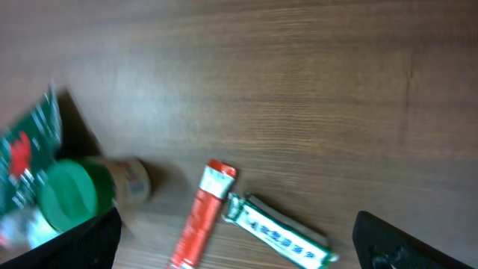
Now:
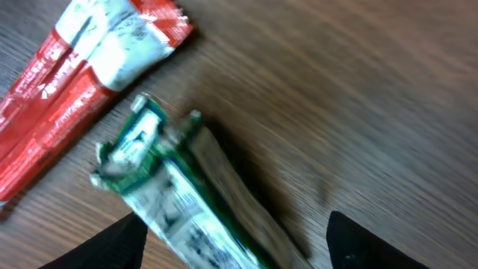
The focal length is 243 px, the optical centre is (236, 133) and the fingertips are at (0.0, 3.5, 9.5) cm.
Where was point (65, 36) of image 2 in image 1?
[203, 188]
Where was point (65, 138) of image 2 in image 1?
[211, 224]
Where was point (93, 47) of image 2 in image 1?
[212, 188]
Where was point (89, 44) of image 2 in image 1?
[210, 187]
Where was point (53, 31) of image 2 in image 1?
[199, 188]
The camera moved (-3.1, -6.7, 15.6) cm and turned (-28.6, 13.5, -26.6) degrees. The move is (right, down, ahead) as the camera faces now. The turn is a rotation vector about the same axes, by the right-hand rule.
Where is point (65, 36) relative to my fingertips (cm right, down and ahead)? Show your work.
Match in image 1: (203, 188)
Lens distortion: small
With the camera's turn undone = (203, 188) rotated by (28.6, -13.5, 26.6) degrees = (147, 30)
Parallax in x = 147 - 65 = 82 px
Pixels from centre = 147 - 236 = -89 px
Depth = (focal length * move right - pixels from centre * move ahead) / parallax = (243 * (-3.1) - (-89) * 15.6) / 82 = (-753.3 - (-1388.4)) / 82 = 635.1 / 82 = 7.7 cm
Right of the camera = (x - centre x) * depth / focal length = (65 - 236) * 7.7 / 243 = -5.4 cm
Down from the camera = (y - centre y) * depth / focal length = (36 - 133) * 7.7 / 243 = -3.1 cm
Offset = (right, down, depth) - fingertips = (-5.4, -3.1, 7.7) - (0.0, 3.5, 9.5) = (-5.4, -6.6, -1.8) cm
Between the fingers? no
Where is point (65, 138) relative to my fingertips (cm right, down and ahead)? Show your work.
Match in image 1: (211, 224)
Lens distortion: small
With the camera's turn undone = (211, 224) rotated by (28.6, -13.5, 26.6) degrees = (142, 69)
Parallax in x = 142 - 65 = 77 px
Pixels from centre = 142 - 236 = -94 px
Depth = (focal length * move right - pixels from centre * move ahead) / parallax = (243 * (-3.1) - (-94) * 15.6) / 77 = (-753.3 - (-1466.4)) / 77 = 713.1 / 77 = 9.3 cm
Right of the camera = (x - centre x) * depth / focal length = (65 - 236) * 9.3 / 243 = -6.5 cm
Down from the camera = (y - centre y) * depth / focal length = (138 - 133) * 9.3 / 243 = 0.2 cm
Offset = (right, down, depth) - fingertips = (-6.5, 0.2, 9.3) - (0.0, 3.5, 9.5) = (-6.5, -3.3, -0.2) cm
Between the fingers? no
